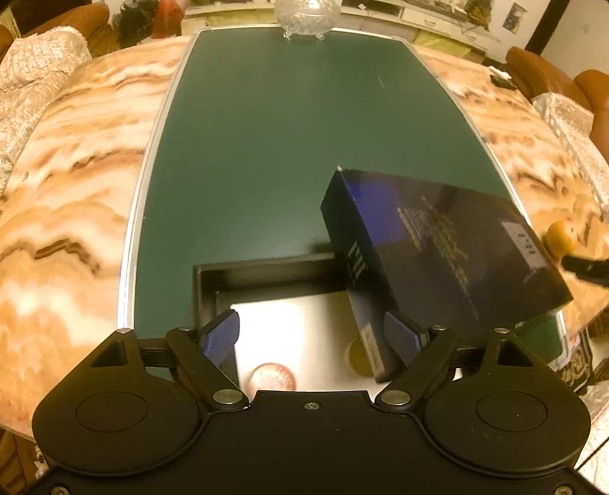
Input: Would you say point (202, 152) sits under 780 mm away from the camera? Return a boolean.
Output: True
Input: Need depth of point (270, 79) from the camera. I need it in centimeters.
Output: I'd estimate 43.2 cm.
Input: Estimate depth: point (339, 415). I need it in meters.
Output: Point (339, 415) sits about 0.055 m away.
